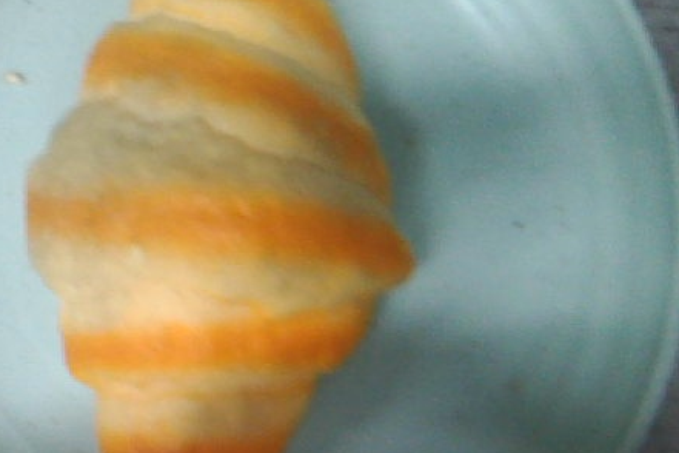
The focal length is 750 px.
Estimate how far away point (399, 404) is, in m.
0.187
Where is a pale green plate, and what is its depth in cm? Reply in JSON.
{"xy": [539, 278], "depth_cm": 19.1}
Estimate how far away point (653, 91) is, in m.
0.175
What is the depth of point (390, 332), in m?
0.189
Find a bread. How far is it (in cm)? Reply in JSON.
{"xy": [217, 264], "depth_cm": 14.2}
